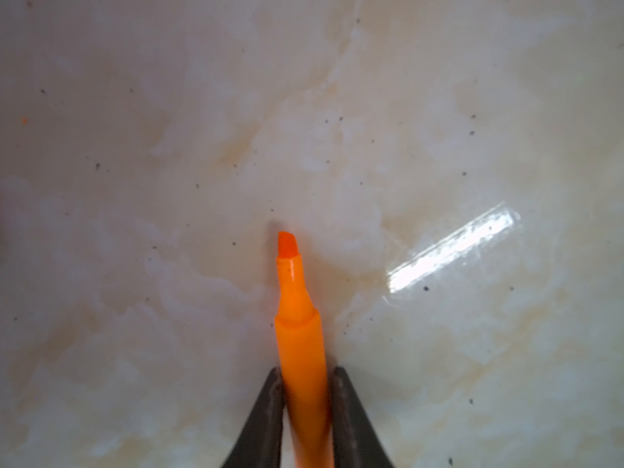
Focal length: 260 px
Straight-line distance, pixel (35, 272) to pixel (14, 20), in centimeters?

7.6cm or so.

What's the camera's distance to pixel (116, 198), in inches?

Close to 3.4in.

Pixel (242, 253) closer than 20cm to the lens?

Yes.

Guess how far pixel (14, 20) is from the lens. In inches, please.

Its depth is about 3.0in.

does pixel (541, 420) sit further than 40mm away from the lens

Yes.

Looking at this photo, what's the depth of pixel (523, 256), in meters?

Somewhere near 0.086m.

